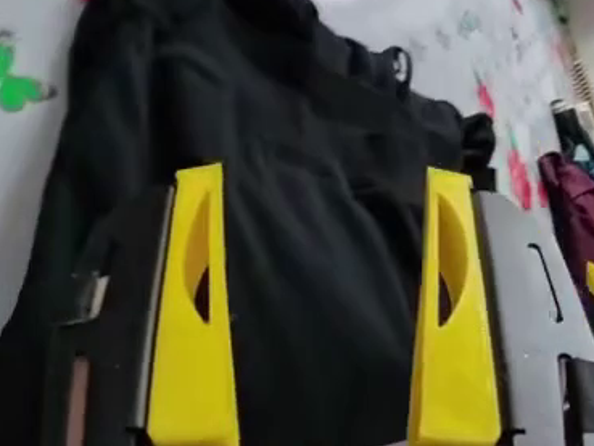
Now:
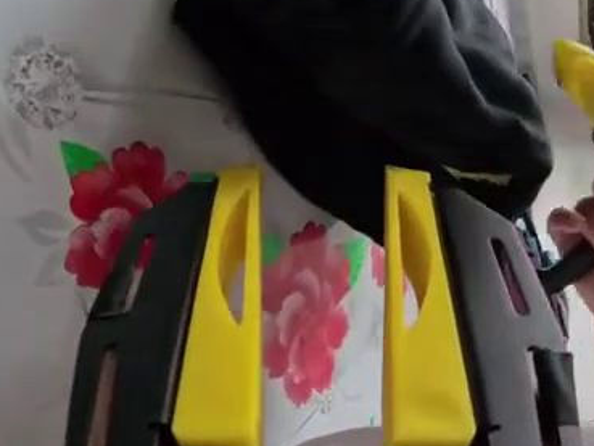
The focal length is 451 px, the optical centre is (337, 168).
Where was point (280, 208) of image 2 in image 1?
out of view
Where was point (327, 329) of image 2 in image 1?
out of view
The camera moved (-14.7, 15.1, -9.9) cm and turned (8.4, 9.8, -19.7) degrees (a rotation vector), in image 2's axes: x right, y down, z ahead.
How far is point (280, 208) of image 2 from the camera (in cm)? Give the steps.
In image 1: out of view, so can't triangulate
Depth by eye: about 27.8 cm
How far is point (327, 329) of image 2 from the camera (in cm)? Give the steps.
In image 1: out of view, so can't triangulate
Depth by eye: about 32.5 cm
